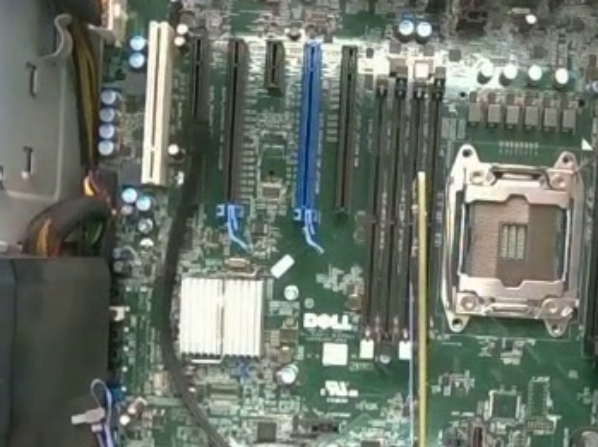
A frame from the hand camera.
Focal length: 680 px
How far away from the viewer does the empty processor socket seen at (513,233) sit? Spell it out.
fourteen inches
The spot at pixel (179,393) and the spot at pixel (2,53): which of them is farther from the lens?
the spot at pixel (179,393)
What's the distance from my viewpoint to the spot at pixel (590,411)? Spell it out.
fourteen inches
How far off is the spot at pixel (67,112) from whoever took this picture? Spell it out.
fifteen inches
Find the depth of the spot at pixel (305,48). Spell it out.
fifteen inches
